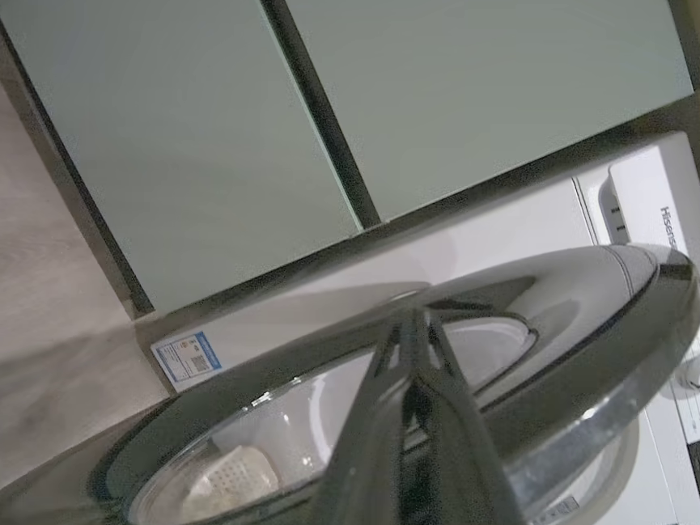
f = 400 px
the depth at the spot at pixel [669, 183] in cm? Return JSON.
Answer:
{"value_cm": 38.6}
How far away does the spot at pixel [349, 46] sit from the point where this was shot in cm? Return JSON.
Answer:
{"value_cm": 43.7}
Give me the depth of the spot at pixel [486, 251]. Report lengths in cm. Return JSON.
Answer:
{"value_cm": 45.2}
